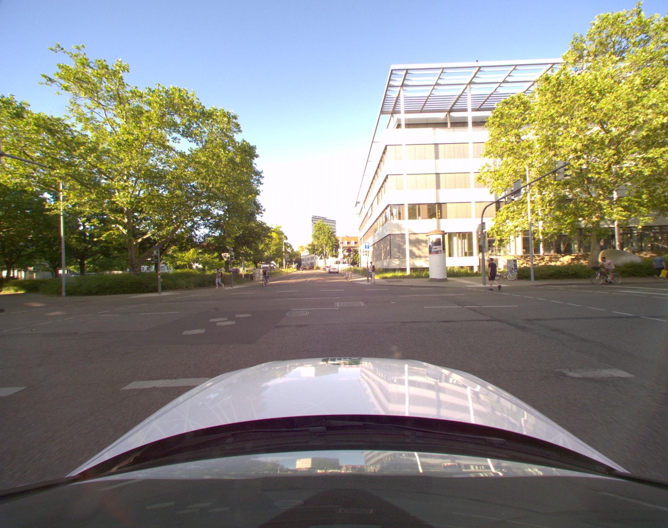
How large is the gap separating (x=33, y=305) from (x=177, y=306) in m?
10.8

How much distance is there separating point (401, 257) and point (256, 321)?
26503 mm

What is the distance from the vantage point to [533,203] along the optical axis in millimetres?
20225

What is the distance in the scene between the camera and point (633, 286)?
14.1 meters

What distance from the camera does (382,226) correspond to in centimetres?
3746

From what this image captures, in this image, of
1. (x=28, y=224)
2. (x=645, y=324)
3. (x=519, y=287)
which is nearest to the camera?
(x=645, y=324)

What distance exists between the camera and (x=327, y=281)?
25126mm

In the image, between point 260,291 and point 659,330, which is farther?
point 260,291

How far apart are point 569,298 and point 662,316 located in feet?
11.2

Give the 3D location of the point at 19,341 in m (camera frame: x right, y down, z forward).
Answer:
(-7.62, 1.87, 5.96)

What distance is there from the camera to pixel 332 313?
7.92 meters

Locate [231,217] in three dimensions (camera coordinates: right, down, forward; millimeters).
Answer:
(-11288, -4641, 26199)

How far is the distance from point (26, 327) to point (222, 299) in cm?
642

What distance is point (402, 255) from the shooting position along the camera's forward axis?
1241 inches

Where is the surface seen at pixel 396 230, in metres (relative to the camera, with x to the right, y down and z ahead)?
(7.29, -3.91, 31.42)

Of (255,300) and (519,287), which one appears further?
(519,287)

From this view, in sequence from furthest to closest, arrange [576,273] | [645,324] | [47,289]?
[47,289] > [576,273] > [645,324]

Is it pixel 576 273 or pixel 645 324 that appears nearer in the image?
pixel 645 324

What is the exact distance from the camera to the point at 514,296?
1083 cm

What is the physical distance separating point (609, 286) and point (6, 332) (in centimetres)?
2583

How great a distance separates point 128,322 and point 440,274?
19356 mm

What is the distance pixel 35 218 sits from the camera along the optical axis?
23.0m

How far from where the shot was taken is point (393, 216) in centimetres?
3629
